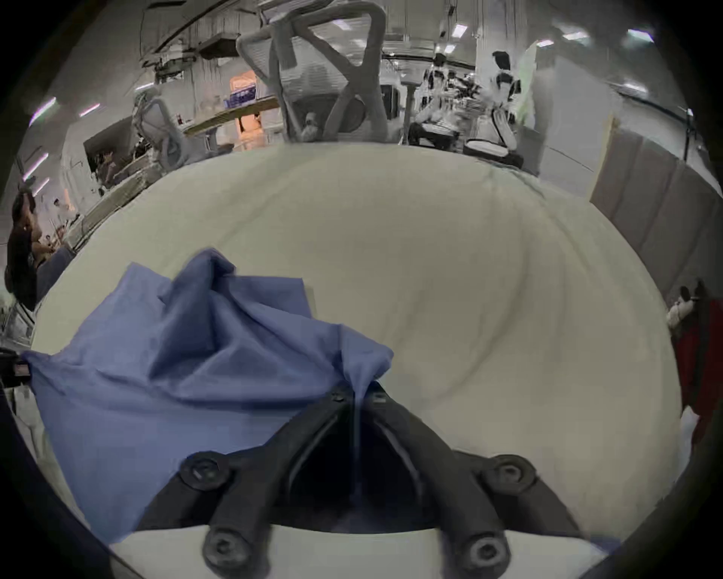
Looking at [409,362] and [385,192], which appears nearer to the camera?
[409,362]

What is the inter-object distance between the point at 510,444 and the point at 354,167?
470 millimetres

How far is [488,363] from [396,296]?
0.278 feet

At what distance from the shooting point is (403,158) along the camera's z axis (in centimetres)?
45.4

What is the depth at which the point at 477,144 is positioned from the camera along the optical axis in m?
1.814

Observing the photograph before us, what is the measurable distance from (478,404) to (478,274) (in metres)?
0.117

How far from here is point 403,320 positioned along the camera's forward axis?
149 millimetres

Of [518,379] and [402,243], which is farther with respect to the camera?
[402,243]

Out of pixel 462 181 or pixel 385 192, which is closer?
pixel 385 192

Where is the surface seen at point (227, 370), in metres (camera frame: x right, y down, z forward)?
(-0.083, 0.050, 0.109)

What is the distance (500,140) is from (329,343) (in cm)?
295.9

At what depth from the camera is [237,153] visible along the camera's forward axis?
0.661 meters

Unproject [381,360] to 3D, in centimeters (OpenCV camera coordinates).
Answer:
(1.0, 3.6, 10.5)

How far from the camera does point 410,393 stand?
11.4 cm

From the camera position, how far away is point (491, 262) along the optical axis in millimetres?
192

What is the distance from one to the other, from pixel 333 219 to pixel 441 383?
0.679 ft

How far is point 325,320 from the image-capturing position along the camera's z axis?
0.493ft

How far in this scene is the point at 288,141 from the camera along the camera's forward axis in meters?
0.726

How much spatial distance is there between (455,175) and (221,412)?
1.641 feet

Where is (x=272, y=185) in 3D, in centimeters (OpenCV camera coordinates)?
(-16.3, -19.1, 34.2)

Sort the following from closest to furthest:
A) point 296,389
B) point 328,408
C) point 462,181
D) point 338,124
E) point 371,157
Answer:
point 328,408 → point 296,389 → point 462,181 → point 371,157 → point 338,124

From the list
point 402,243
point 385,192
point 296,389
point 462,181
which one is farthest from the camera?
point 462,181

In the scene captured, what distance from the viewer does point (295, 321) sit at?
0.129 metres
